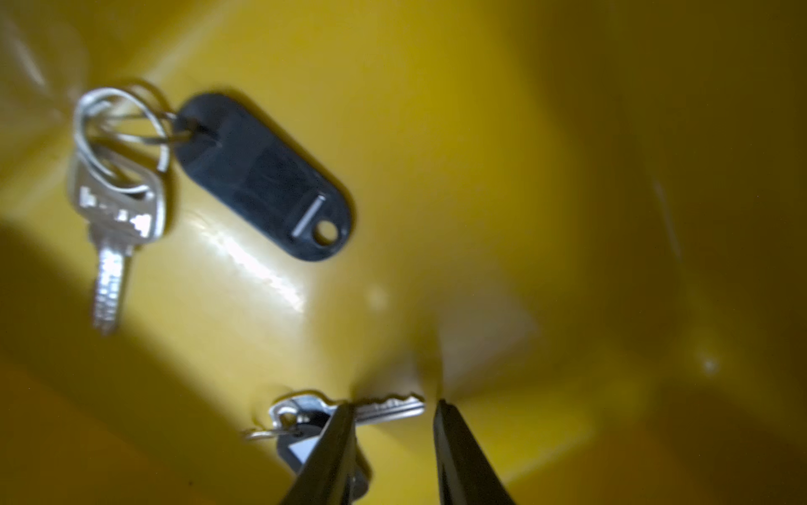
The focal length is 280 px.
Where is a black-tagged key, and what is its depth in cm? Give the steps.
Pixel: (233, 156)
Edge pixels: (234, 210), (287, 145)
Size in the image = √((287 - 234)² + (210 - 145)²) = 84 px
Actual size ≈ 2.2 cm
Distance = focal length · actual size / size in the image = 280 · 2.2 / 84 = 7.3 cm
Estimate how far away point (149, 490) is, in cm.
10.0
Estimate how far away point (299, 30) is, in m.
0.066
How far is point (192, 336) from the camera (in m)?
0.090
